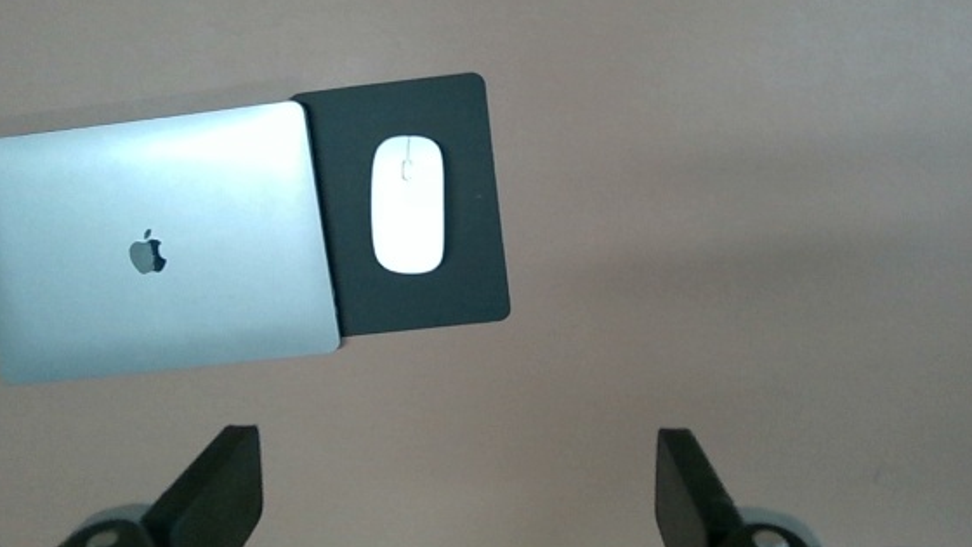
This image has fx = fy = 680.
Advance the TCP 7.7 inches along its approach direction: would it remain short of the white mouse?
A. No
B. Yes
B. Yes
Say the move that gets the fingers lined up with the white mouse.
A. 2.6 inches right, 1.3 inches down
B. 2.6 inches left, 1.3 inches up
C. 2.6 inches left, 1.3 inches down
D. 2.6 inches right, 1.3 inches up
B. 2.6 inches left, 1.3 inches up
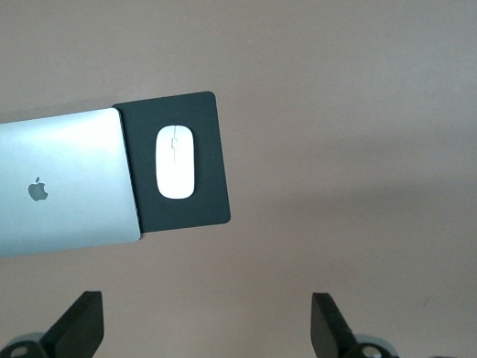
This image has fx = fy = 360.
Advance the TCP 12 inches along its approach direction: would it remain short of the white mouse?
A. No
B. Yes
B. Yes
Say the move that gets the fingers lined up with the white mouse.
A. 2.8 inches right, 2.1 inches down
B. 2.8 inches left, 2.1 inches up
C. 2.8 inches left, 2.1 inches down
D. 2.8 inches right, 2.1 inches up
B. 2.8 inches left, 2.1 inches up
